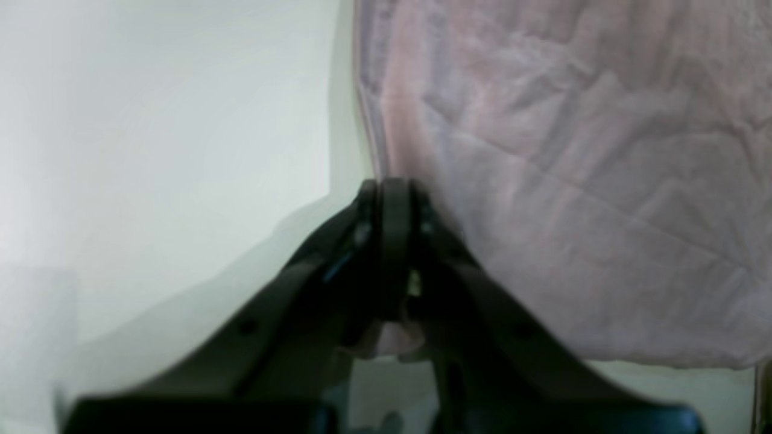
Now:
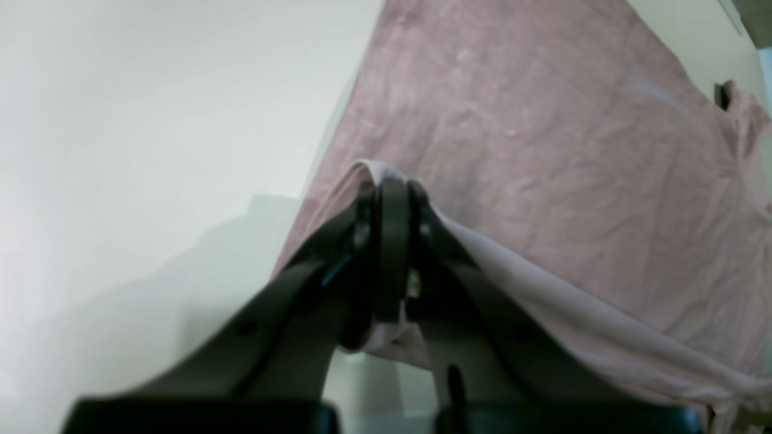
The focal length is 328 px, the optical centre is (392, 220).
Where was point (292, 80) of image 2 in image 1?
out of view
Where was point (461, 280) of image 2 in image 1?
on the gripper
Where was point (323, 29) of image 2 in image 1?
out of view
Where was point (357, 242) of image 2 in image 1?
on the gripper
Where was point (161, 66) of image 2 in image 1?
out of view
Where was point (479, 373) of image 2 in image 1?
on the gripper
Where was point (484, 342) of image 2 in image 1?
on the gripper
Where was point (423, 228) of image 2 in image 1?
on the gripper
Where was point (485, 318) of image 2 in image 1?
on the gripper
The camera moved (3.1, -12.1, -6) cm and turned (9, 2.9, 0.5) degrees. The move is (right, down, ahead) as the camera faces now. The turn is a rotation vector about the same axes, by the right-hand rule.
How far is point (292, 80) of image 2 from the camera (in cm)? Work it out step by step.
Match in image 1: out of view, so can't triangulate
Depth: about 17.5 cm
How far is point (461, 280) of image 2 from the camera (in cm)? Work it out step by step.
Match in image 1: it moves with the camera, so can't triangulate
Depth: about 7.5 cm
